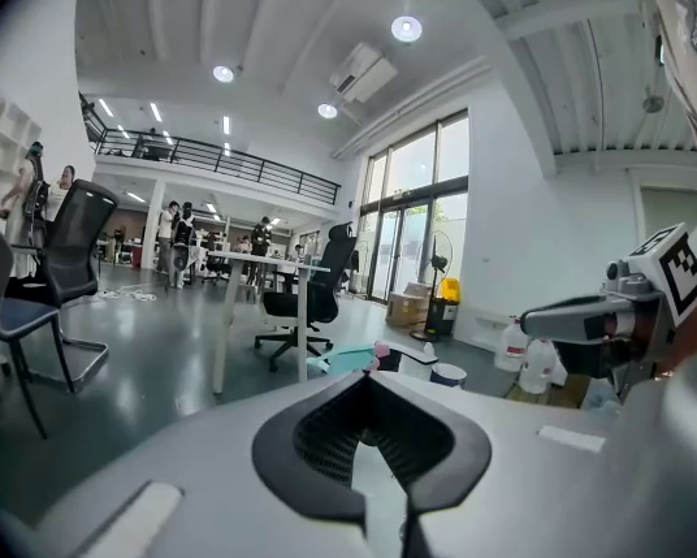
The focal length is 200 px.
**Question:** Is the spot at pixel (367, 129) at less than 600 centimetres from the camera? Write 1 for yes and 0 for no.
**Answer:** 1

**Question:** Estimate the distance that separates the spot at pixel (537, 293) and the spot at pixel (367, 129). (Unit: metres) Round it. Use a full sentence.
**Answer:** distance from the spot at pixel (537, 293) to the spot at pixel (367, 129) is roughly 5.19 metres

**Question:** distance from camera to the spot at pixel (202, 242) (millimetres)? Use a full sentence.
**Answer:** Measured from the camera, the spot at pixel (202, 242) is 3468 millimetres away.

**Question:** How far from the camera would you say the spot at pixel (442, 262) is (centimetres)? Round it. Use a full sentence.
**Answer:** The camera sees the spot at pixel (442, 262) at a depth of 236 centimetres.

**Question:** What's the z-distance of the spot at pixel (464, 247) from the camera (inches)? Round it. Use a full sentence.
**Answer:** From the viewpoint of this photo, the spot at pixel (464, 247) is 103 inches away.

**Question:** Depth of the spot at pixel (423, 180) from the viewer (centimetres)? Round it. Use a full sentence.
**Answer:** From the lens, the spot at pixel (423, 180) is about 373 centimetres away.

